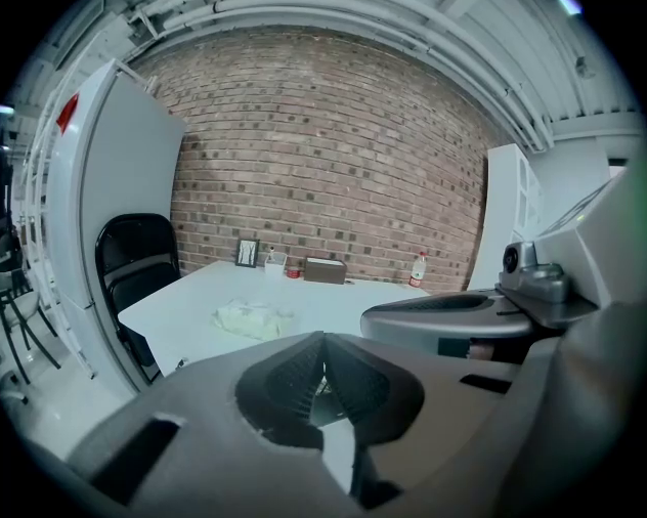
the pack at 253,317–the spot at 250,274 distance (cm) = 40.9
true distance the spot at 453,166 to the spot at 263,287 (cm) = 138.6
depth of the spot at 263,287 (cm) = 58.3
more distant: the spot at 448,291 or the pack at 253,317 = spot at 448,291
